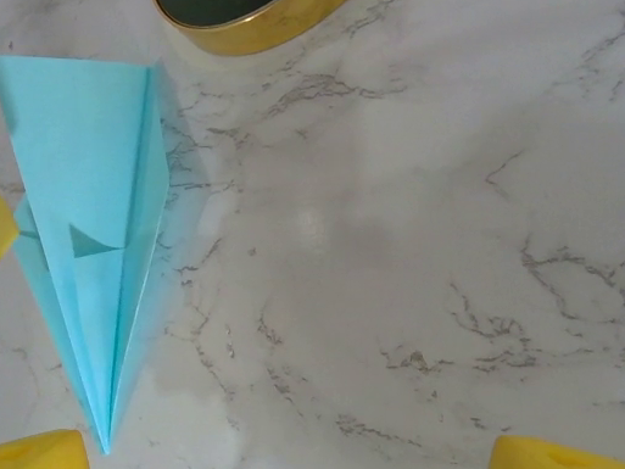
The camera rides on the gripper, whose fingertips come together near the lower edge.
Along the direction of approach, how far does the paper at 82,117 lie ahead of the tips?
7.0 inches along the approach axis.

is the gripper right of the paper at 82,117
yep

